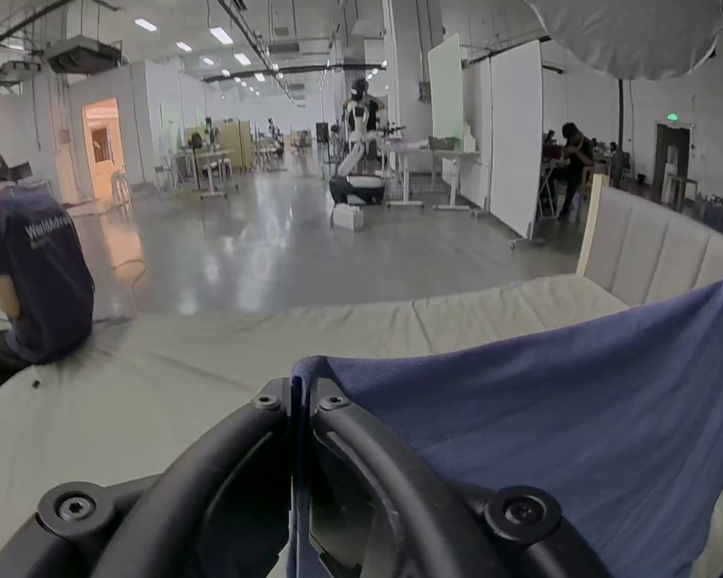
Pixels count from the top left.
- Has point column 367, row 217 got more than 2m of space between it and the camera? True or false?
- true
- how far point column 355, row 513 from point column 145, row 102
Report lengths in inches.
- approx. 280.1in
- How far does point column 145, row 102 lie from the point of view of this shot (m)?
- approx. 4.406m
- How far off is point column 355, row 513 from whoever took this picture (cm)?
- approx. 7.2cm
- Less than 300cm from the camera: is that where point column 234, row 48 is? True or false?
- false
